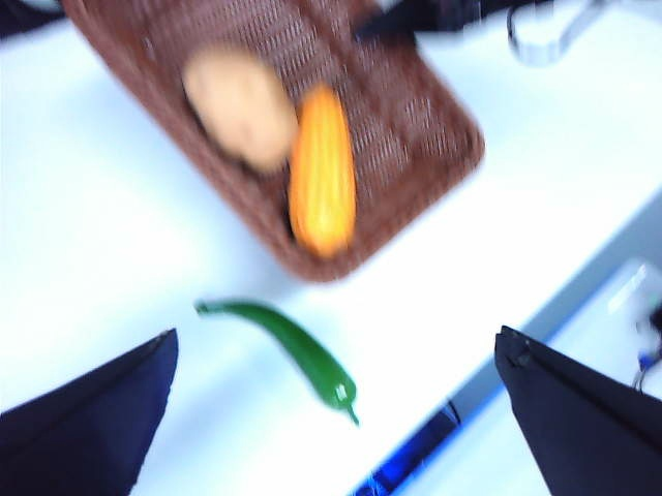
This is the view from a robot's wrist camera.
<question>Give me the in-plane correction for aiming the gripper at the potato. [cm] Roughly is fine. Tell me briefly.</question>
<answer>Go 7 centimetres left and 6 centimetres up.</answer>
<question>How far forward is the potato, measured from the fingertips along where the gripper points? [cm] Roughly is fine. Tell me briefly.</question>
<answer>Approx. 22 centimetres.</answer>
